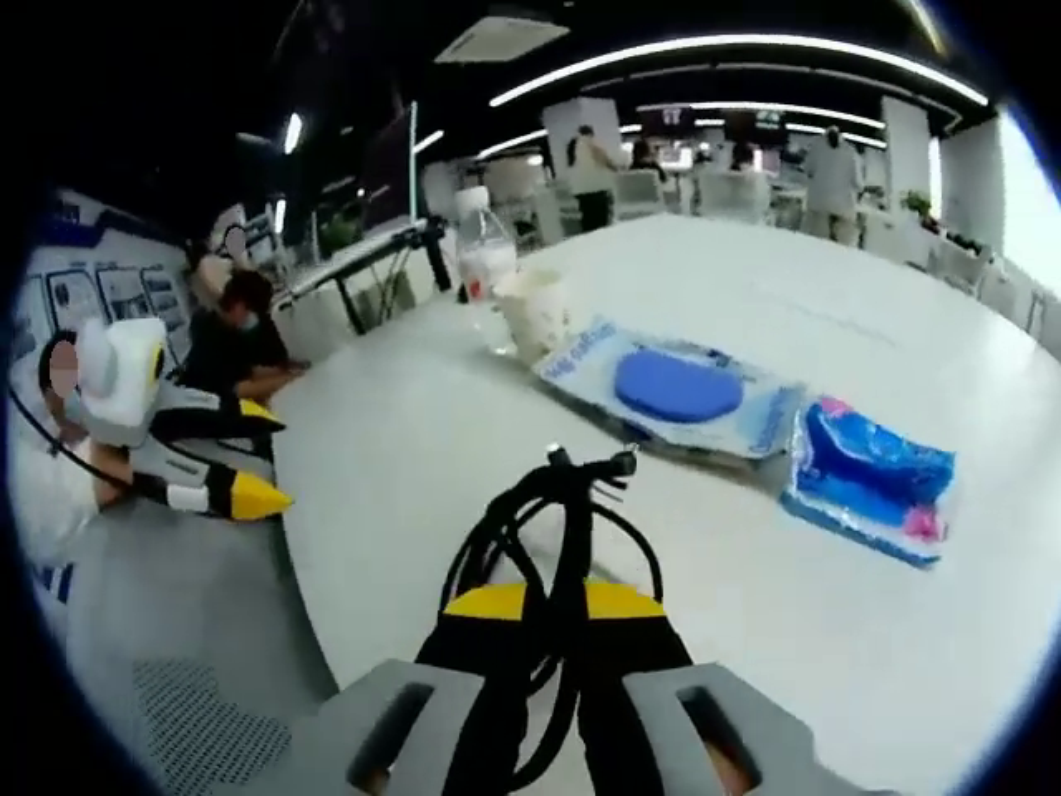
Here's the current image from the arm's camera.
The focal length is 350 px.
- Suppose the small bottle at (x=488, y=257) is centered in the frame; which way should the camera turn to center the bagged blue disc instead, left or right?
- right
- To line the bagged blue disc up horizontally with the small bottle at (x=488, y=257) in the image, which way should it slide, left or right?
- left
